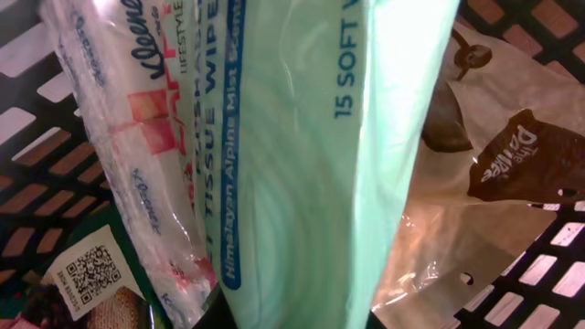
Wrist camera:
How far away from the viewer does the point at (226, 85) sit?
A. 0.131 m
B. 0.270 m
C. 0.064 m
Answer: C. 0.064 m
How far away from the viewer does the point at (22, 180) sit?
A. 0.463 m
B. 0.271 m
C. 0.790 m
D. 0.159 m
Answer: D. 0.159 m
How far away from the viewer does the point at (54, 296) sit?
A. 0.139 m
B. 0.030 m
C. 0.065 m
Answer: A. 0.139 m
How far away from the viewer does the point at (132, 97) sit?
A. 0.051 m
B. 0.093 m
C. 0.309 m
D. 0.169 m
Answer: B. 0.093 m
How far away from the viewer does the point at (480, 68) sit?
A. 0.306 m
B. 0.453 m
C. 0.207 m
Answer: C. 0.207 m
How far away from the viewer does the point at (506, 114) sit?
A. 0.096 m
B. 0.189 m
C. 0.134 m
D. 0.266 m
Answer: B. 0.189 m
